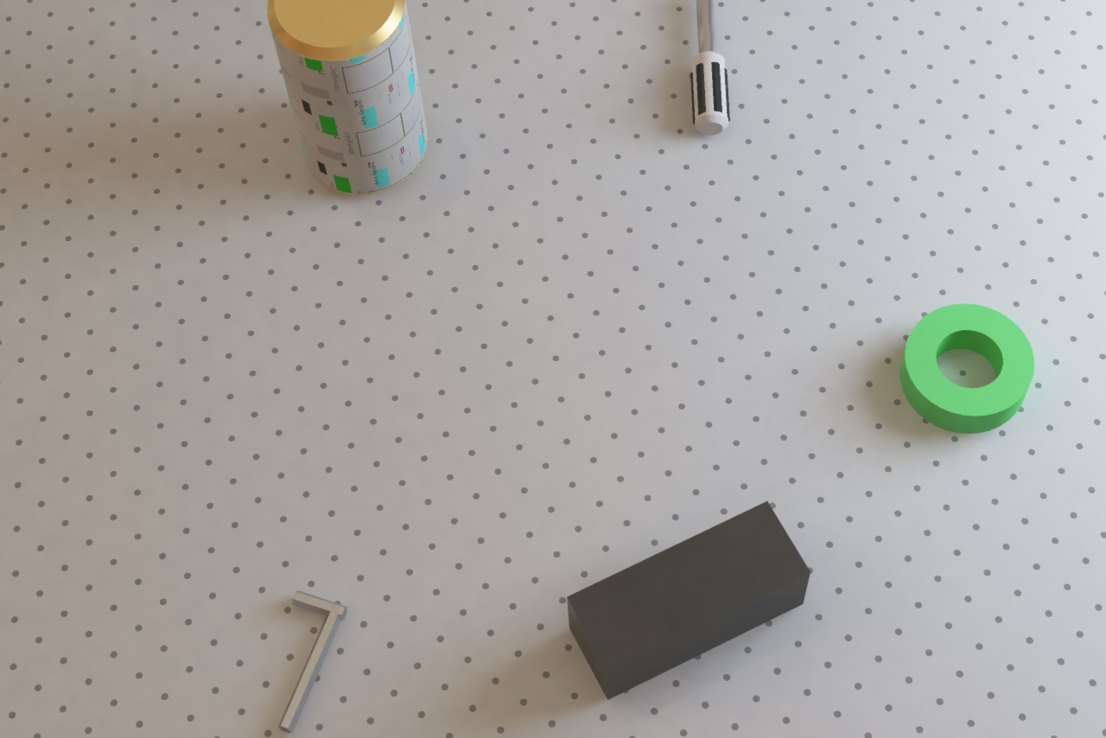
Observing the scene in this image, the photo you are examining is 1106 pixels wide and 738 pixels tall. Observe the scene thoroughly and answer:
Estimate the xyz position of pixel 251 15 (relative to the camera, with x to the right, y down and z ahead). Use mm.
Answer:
(-168, -197, 1034)

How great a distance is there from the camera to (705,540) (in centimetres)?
83.3

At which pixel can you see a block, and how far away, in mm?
(688, 600), 820 mm

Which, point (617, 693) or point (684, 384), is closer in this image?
point (617, 693)

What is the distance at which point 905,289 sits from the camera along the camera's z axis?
0.937m

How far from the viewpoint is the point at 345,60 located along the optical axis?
0.871m

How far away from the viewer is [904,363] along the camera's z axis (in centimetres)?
89.9

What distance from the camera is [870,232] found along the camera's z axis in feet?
3.127

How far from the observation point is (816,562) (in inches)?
34.19

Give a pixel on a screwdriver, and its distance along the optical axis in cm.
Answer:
(708, 76), 98.1 cm

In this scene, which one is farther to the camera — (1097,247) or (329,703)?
(1097,247)

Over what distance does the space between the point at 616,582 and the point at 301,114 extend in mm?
287

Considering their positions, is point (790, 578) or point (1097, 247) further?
point (1097, 247)

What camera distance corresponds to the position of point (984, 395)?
0.885 meters

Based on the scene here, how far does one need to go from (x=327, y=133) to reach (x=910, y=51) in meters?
0.321

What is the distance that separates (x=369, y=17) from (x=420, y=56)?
142mm

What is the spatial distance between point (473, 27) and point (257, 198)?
15.7 cm

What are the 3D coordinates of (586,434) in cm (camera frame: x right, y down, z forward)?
(1.6, 3.2, 90.4)

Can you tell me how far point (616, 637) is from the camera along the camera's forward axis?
81.3 centimetres
